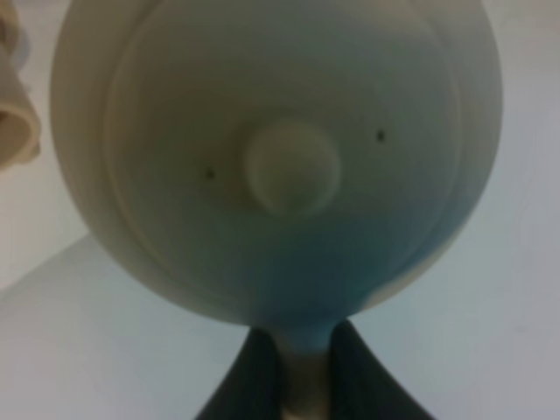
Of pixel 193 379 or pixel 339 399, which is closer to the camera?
pixel 339 399

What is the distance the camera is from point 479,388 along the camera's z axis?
1.373 feet

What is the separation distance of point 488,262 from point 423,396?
14.0 cm

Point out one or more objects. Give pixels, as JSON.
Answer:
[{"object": "brown teapot", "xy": [280, 157]}]

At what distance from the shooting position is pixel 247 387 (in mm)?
89

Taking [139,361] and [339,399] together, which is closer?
[339,399]

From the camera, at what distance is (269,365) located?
95 millimetres

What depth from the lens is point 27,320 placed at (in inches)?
18.09

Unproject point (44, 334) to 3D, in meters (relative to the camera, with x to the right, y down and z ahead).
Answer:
(-0.201, 0.105, 0.456)

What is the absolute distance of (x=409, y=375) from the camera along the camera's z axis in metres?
0.435

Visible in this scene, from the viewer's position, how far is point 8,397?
453 millimetres

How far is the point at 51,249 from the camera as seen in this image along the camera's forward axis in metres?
0.453

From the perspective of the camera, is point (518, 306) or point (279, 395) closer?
point (279, 395)

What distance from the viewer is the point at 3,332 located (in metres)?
0.464

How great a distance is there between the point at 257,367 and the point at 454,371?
364mm

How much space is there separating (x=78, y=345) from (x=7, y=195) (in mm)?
166

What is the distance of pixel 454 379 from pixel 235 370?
0.369 meters

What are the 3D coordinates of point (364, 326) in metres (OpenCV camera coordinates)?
(0.067, 0.094, 0.433)
